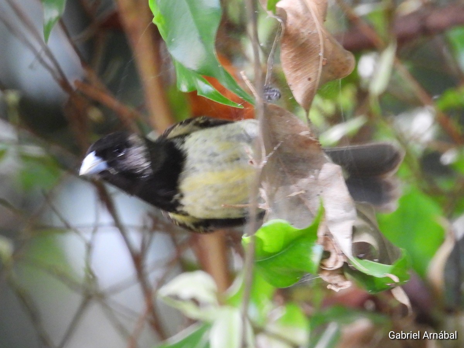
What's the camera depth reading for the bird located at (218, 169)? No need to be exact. The bird located at (218, 169) sits about 20 cm away.
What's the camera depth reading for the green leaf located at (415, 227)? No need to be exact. The green leaf located at (415, 227) sits about 26 cm away.
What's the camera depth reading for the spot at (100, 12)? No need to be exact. The spot at (100, 12) sits about 28 cm away.
